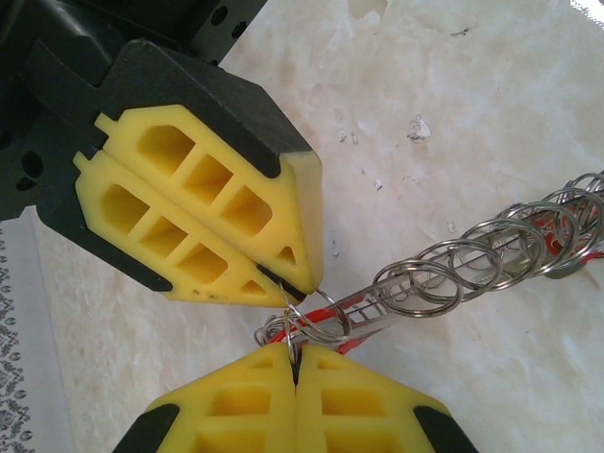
Q: How much distance separates the camera from point (42, 220)?
A: Approximately 8.9 centimeters.
Q: Which of the two, point (32, 355) or point (28, 111), is further from the camera?
A: Point (32, 355).
Q: How much distance lies between point (32, 355) and point (388, 26), point to point?
A: Approximately 66.8 centimeters.
Q: Estimate depth: point (388, 26).
A: Approximately 25.3 centimeters.
Q: How much more remote from the camera is point (466, 13) than point (307, 215)?
A: Approximately 12.8 centimeters.
Q: Find the distance between point (67, 184) and the camera.
A: Approximately 8.6 centimeters.
